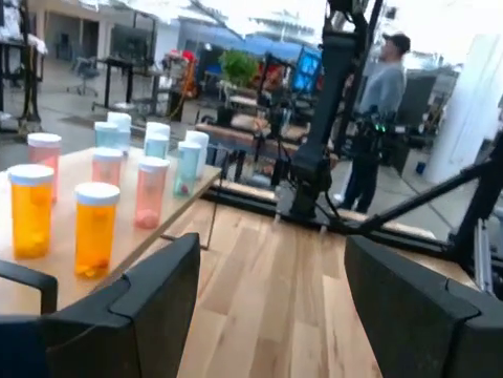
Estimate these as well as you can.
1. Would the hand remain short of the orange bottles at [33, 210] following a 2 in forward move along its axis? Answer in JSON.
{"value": true}
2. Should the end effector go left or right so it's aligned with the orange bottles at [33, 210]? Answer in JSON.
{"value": "left"}
